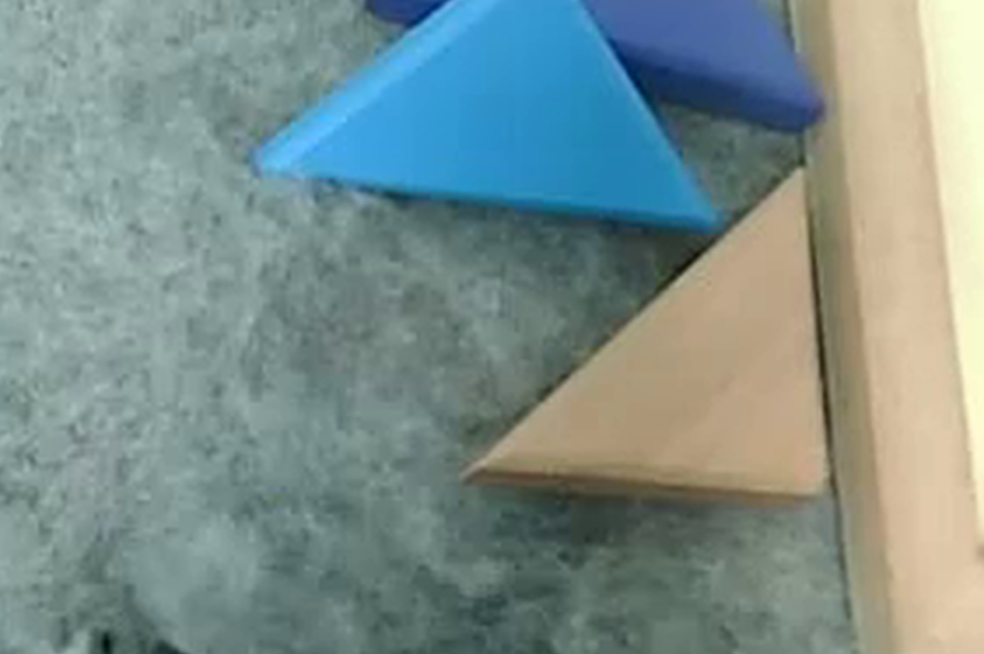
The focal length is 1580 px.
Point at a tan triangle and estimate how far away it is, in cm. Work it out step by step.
Position in the image: (698, 389)
Opposite edges: (630, 318), (796, 498)
Apparent span = sqrt((796 - 630)^2 + (498 - 318)^2) = 245 px
Real span ≈ 2.4 cm
Distance from the camera = focal length * real span / apparent span = 1580 * 2.4 / 245 = 15.5 cm
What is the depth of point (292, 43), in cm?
15.9
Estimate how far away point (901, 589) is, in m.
0.15
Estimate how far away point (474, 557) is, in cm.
15.1
